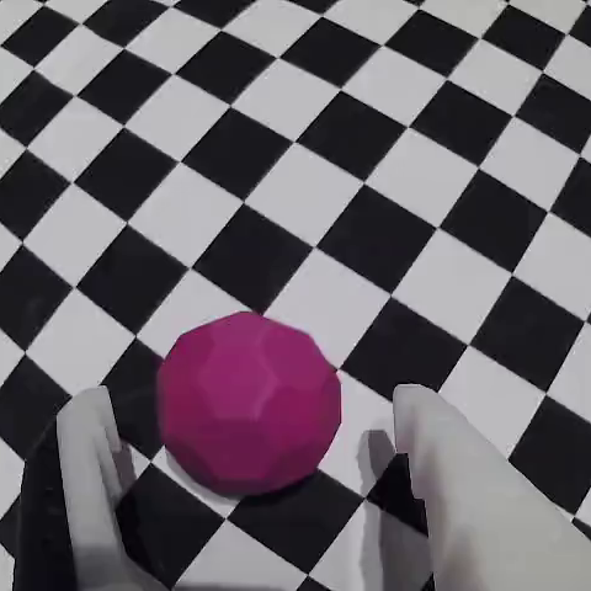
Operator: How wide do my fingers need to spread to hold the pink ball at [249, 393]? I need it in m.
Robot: I'd put it at 0.032 metres.
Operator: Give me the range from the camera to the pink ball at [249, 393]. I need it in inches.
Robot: The camera is 4.2 inches from the pink ball at [249, 393].
